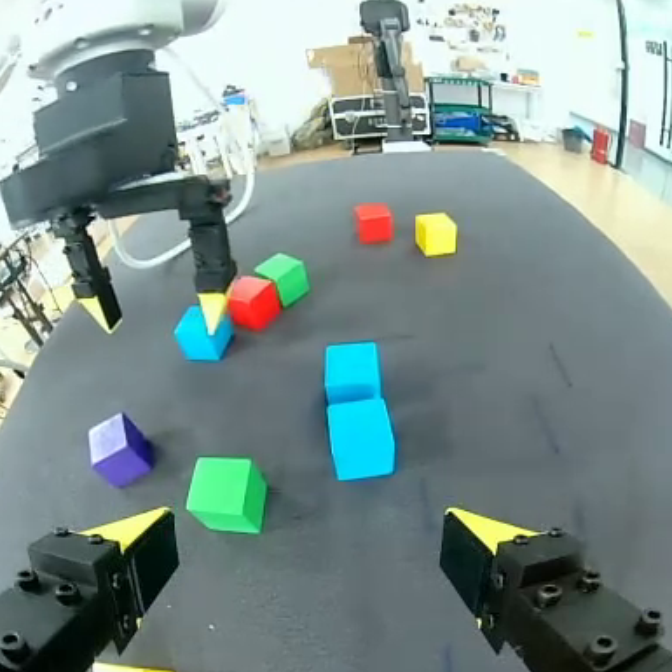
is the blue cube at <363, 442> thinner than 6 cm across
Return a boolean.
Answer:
True
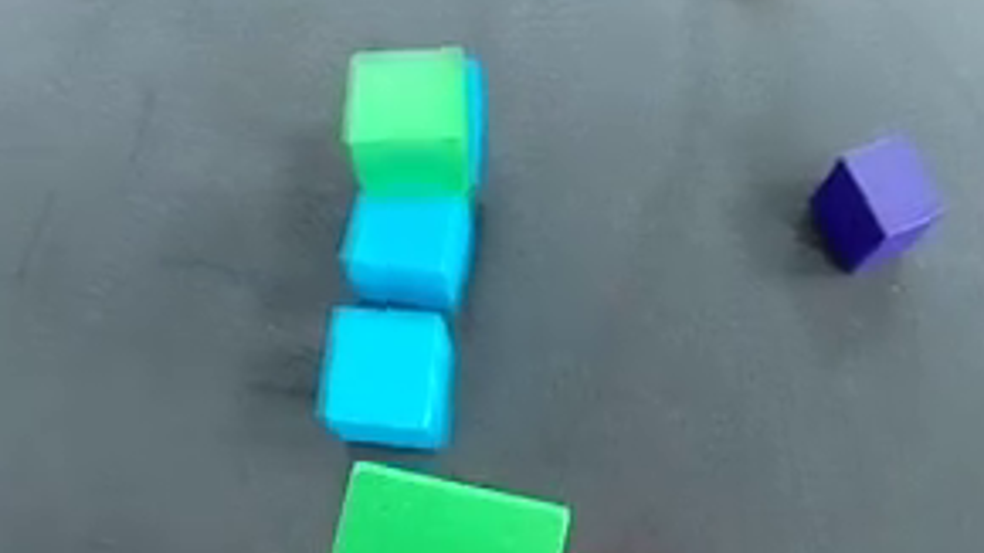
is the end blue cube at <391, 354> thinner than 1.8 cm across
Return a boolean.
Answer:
False
